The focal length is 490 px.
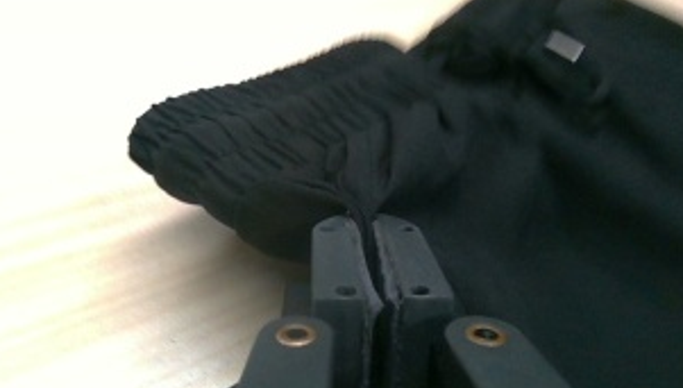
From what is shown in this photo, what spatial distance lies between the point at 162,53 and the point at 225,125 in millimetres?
109

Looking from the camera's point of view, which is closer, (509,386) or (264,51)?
(509,386)

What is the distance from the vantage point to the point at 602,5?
0.909 ft

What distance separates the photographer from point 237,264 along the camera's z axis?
176 millimetres

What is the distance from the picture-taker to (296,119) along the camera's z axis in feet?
0.56

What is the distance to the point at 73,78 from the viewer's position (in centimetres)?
21.6

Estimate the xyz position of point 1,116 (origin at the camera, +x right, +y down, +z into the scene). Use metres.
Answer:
(-0.137, -0.031, 0.192)

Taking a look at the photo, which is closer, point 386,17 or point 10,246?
point 10,246

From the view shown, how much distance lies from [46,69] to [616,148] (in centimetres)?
26.2

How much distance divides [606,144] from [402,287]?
197mm

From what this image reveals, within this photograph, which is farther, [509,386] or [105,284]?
[105,284]

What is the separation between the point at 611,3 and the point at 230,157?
9.42 inches

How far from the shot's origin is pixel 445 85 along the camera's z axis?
216 mm

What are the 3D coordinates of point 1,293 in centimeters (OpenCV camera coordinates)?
(-10.7, 3.1, 14.7)

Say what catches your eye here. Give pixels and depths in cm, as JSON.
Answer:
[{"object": "black fabric shorts", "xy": [563, 205], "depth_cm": 21.5}]

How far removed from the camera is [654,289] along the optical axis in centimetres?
19.9

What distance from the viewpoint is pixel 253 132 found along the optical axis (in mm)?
161

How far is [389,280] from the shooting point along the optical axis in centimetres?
8.7
